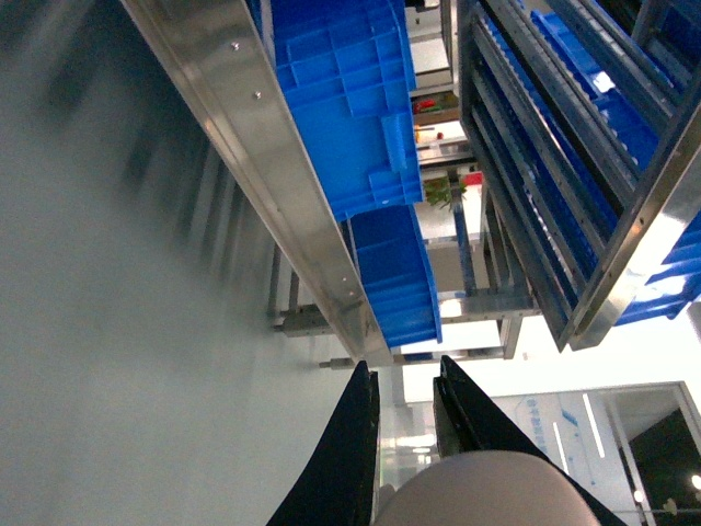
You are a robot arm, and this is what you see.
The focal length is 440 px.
In this image, the depth of the surface at column 170, row 52 is roughly 436 mm.
In this image, the depth of the surface at column 469, row 425 is roughly 75 mm.
In this image, the depth of the surface at column 167, row 58 is roughly 433 mm.
In this image, the depth of the surface at column 402, row 195 is roughly 730 mm.
In this image, the depth of the surface at column 620, row 183 is roughly 706 mm.
